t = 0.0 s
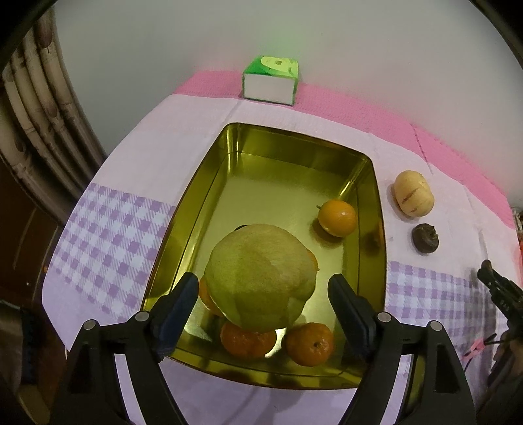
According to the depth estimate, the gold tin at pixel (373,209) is 0.177 m from the camera.
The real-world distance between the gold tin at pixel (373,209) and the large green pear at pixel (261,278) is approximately 0.146 m.
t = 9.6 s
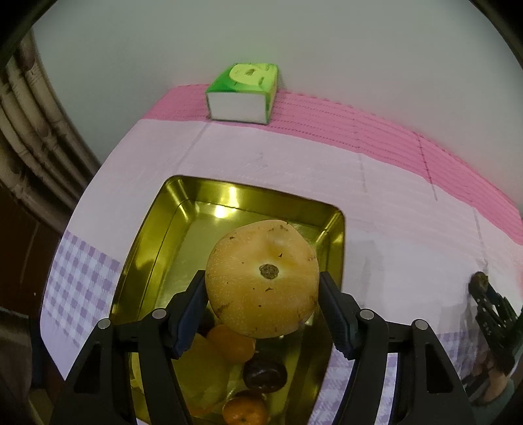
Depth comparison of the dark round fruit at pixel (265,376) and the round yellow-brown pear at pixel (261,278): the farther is the dark round fruit.
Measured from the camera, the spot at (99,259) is 0.181 m away.
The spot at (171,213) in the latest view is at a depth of 0.198 m.
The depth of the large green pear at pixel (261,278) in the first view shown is 0.088 m.
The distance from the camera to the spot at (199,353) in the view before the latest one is 0.136 m.
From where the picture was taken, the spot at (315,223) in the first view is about 0.204 m away.
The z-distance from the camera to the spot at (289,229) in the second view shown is 0.105 m.
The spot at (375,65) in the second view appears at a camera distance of 0.230 m.
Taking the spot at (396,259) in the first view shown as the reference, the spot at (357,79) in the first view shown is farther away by 0.135 m.
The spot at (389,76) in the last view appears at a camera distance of 0.240 m.
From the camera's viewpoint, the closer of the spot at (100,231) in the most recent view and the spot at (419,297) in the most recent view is the spot at (419,297) in the most recent view.
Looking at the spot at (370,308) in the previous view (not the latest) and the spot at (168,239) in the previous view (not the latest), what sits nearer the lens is the spot at (370,308) in the previous view (not the latest).
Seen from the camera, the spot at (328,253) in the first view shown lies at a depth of 0.190 m.
